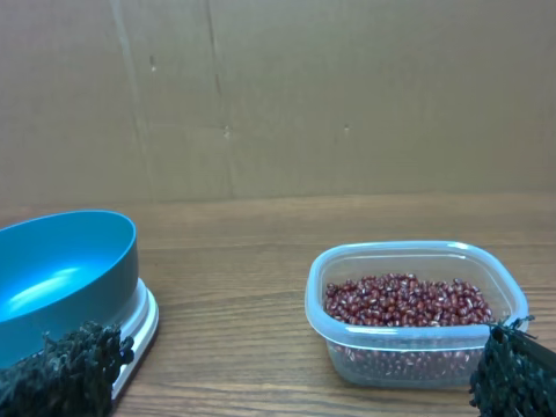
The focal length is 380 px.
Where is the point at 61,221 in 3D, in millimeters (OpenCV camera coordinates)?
(-217, 13, 393)

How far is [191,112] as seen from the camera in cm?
60.0

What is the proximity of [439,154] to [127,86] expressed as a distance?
0.50 meters

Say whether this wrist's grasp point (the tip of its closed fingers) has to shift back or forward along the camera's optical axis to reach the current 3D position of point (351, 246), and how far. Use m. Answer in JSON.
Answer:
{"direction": "forward", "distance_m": 0.245}

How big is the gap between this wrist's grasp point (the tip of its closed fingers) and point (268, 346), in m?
0.26

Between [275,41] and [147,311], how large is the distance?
0.40 m

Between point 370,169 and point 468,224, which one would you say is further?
point 370,169

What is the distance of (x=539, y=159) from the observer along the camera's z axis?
55.3 centimetres

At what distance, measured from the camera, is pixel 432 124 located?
0.56 meters

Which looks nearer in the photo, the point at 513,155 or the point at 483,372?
the point at 483,372

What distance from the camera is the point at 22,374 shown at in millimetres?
67

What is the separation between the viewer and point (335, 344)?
26.5 centimetres

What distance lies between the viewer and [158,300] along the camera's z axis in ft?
1.38

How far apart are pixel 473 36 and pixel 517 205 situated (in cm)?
24.9

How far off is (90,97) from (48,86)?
69mm

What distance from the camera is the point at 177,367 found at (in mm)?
330

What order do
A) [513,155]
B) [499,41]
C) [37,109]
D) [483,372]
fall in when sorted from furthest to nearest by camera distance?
[37,109] > [513,155] > [499,41] > [483,372]

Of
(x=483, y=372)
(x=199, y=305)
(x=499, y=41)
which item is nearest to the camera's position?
(x=483, y=372)

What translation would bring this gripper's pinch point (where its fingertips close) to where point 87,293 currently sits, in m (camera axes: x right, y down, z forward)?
(-0.143, 0.027, 0.184)

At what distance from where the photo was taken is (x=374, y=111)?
1.836 ft

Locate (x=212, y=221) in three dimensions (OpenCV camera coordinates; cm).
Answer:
(-9.8, 2.0, 57.9)

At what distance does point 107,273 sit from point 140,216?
35.4 centimetres

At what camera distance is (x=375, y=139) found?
0.58m

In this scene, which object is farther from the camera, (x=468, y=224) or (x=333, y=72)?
(x=333, y=72)

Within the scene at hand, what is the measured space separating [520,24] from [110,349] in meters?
0.60

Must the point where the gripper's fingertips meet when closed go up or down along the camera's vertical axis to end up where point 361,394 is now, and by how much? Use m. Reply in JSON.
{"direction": "down", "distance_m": 0.108}

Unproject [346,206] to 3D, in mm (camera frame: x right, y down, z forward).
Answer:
(109, -3, 583)
